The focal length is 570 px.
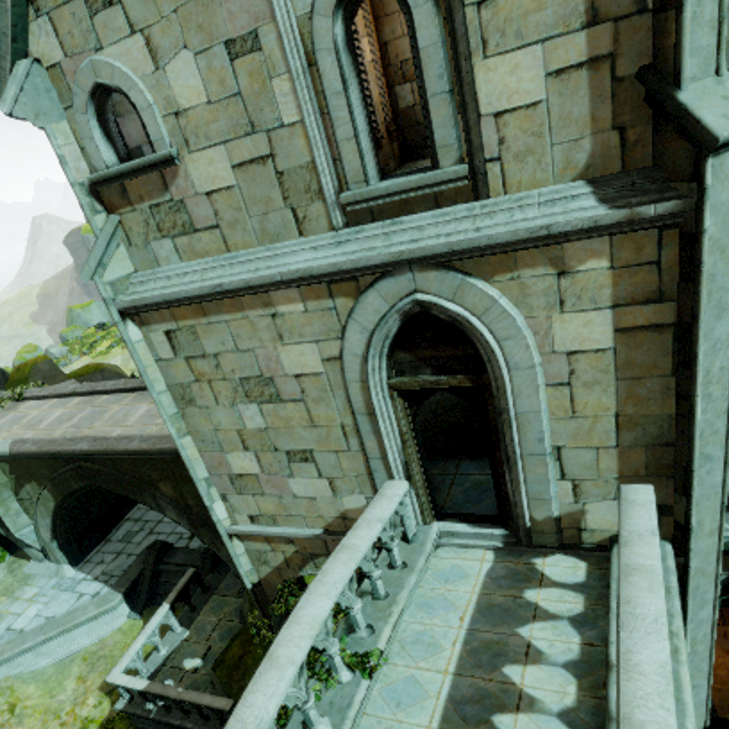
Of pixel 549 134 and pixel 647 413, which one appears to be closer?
pixel 549 134

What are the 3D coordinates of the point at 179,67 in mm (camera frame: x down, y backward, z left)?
(-3369, -6985, 2150)

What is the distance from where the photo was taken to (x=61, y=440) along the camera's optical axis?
15700mm

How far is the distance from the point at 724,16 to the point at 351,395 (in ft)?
17.5

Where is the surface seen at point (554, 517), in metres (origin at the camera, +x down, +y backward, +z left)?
(2.14, -7.82, -2.62)

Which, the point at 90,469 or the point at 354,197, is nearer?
the point at 354,197

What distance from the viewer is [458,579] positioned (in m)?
7.91

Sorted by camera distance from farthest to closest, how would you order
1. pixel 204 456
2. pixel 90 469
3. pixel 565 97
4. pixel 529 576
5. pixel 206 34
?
pixel 90 469 > pixel 204 456 > pixel 529 576 > pixel 206 34 > pixel 565 97

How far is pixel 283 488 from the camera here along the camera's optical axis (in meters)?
9.46

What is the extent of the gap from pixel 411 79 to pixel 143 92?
852cm

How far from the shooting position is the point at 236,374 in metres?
8.60

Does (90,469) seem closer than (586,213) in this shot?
No

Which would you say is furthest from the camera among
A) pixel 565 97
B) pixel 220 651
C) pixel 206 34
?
pixel 220 651

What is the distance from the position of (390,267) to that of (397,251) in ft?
0.94

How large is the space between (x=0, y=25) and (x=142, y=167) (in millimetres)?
2142

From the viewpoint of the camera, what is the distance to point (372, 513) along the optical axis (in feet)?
24.2

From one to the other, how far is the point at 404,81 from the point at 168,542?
15.0 metres

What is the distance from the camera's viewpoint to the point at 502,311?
6.75m

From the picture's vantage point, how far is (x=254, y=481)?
9610mm

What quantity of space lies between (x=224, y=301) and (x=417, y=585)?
478 centimetres

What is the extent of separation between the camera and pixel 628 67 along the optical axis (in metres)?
5.64

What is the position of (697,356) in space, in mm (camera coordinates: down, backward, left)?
(-39, -6095, -3405)

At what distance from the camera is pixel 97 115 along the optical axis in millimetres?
7686
